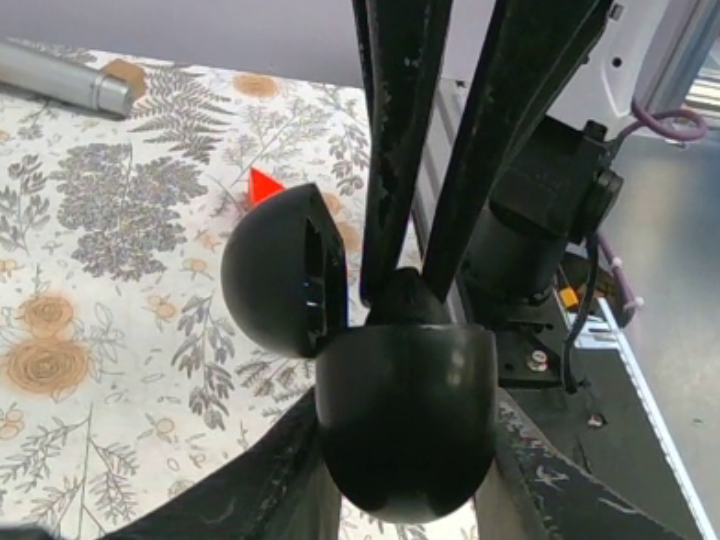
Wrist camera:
measured depth of the surface at (480, 81): 0.123 m
the surface at (144, 524) depth estimate: 0.084 m
d(the surface at (131, 11), the surface at (425, 63)): 0.678 m
